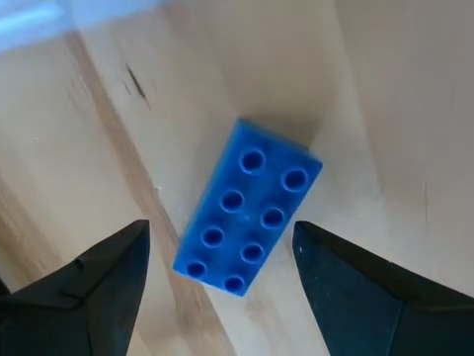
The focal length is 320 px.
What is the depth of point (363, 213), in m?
0.14
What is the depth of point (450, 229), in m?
0.14
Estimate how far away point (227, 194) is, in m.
0.12
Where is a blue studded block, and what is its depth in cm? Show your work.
Location: (248, 220)
Edge pixels: (205, 193), (283, 229)
Size in the image = √((283 − 205)² + (229 − 193)²) = 86 px
Real size ≈ 3.2 cm
Depth = focal length × real size ÷ size in the image = 320 × 3.2 ÷ 86 = 11.9 cm
